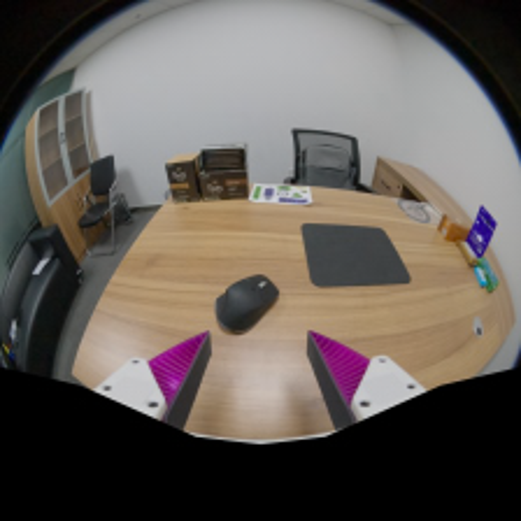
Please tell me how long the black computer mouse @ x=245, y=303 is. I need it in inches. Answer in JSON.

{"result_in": 4.1}

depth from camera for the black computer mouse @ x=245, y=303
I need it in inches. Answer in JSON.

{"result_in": 12.1}

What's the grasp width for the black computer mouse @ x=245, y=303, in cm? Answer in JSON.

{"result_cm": 6.6}

